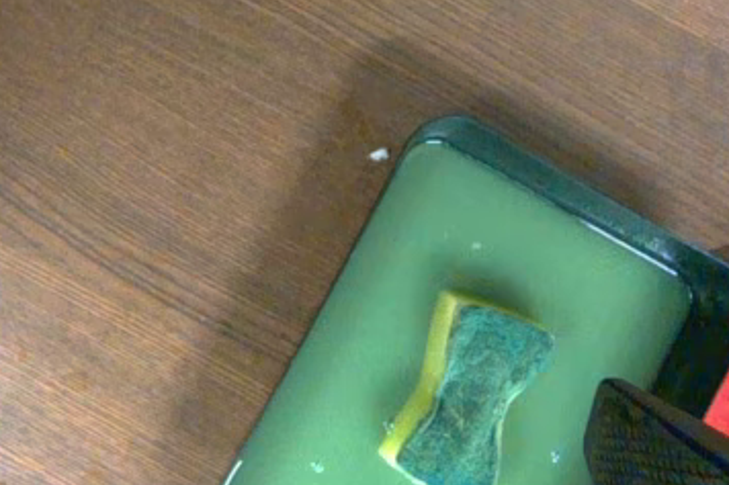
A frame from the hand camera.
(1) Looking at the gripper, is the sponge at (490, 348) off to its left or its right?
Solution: right
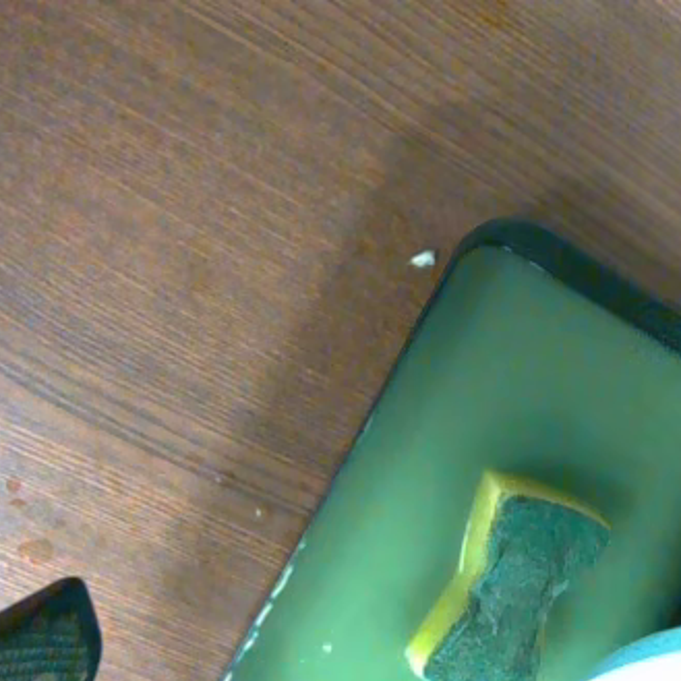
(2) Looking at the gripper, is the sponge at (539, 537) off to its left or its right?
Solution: right
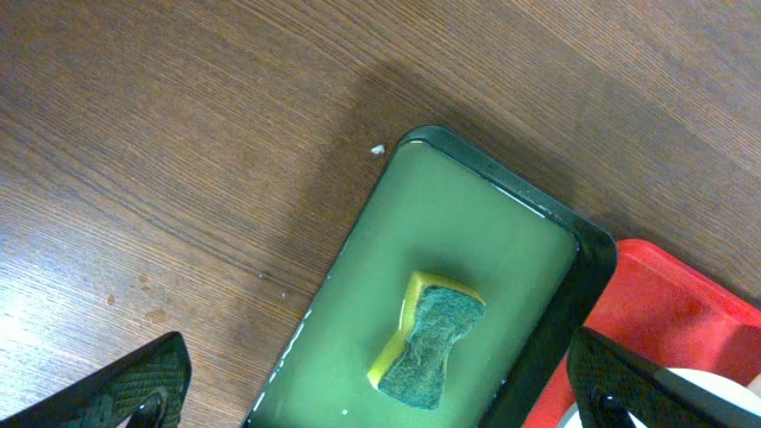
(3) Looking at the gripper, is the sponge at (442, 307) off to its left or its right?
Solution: right
